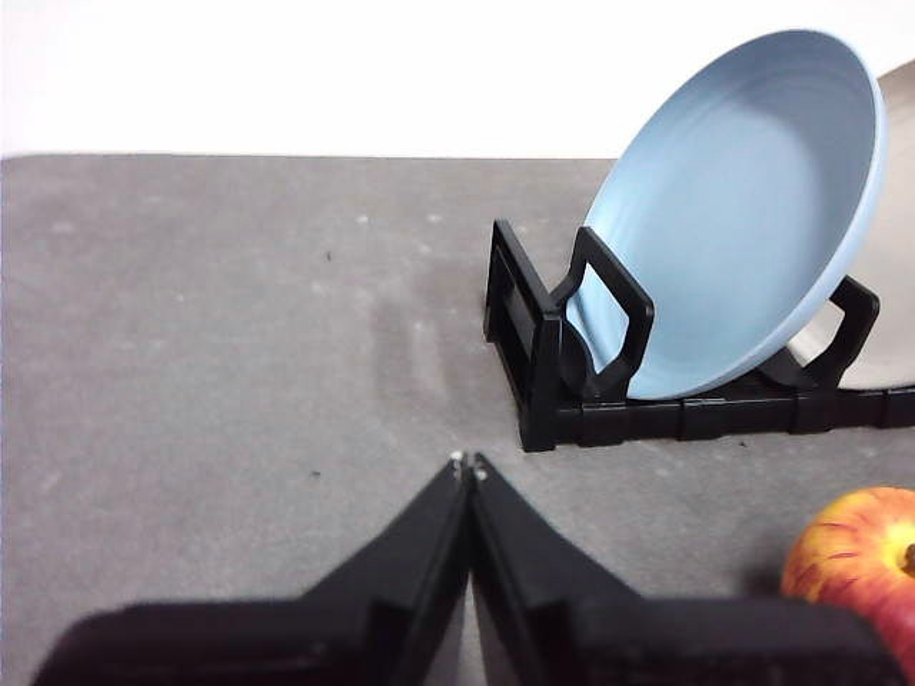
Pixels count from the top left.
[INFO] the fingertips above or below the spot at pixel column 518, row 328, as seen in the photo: below
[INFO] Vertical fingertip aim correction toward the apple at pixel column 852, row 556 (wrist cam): down
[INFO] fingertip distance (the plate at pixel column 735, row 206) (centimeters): 28.3
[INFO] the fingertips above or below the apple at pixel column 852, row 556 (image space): above
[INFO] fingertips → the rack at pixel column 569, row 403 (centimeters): 20.9
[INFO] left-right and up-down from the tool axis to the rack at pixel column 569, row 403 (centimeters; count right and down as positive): (5.2, 7.4)
